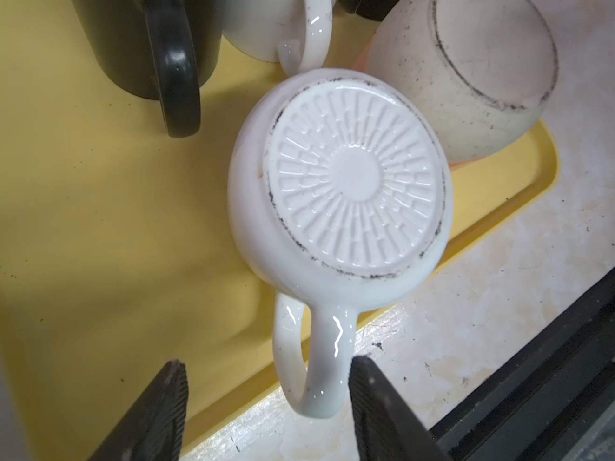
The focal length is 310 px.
From the camera, how far is the surface at (425, 16)? Measure in cm.
=> 13.7 cm
Looking at this photo, what's the depth of the yellow tray seen at (56, 179)? Measure in cm.
=> 15.5 cm
How far away from the viewer does the surface at (398, 173) sit? Measure in cm.
=> 12.6 cm
How far is the surface at (398, 173) to the yellow tray seen at (56, 179)? Measure in cm.
=> 17.6 cm
Check whether the distance from the camera to the surface at (347, 276) is below 5 cm. True or false?
=> False
How far is it from the surface at (425, 16) over to the surface at (97, 129)? Measure in cm.
=> 17.9 cm
Tell me how far into the scene the surface at (394, 45) sits, measured from the camera. Measure in cm.
=> 14.6 cm
